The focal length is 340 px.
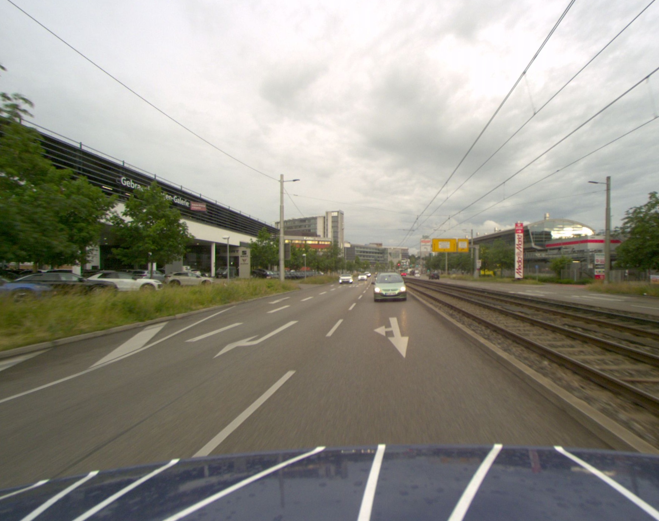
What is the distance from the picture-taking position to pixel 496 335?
8045mm

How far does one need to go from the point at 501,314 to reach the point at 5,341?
14.2m

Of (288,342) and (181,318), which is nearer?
(288,342)

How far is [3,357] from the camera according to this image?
8.46 meters

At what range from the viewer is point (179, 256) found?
105 feet

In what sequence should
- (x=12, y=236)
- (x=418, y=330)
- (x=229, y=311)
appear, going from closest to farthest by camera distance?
(x=418, y=330) → (x=12, y=236) → (x=229, y=311)

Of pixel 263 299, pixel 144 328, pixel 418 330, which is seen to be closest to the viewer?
pixel 418 330

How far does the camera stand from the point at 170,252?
3175cm

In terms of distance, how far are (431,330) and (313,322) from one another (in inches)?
173

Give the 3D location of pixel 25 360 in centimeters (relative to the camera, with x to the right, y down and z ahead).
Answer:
(-642, 220, 855)

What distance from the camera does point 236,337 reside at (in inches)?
387

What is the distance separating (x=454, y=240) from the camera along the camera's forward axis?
67.0 m

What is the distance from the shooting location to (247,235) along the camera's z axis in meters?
75.0

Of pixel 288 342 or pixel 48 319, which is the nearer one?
pixel 288 342

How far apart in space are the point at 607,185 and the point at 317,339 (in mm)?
36962

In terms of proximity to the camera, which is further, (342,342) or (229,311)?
(229,311)

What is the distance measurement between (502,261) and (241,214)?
167ft

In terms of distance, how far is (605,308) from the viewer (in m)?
13.9

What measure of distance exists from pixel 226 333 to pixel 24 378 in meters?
4.43

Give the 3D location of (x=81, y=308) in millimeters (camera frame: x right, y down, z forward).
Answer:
(-8341, 1715, 13378)

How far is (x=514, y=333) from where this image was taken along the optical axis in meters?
8.49

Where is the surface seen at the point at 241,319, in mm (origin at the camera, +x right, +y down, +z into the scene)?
(-3195, 2299, 13816)

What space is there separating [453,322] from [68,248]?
1197cm
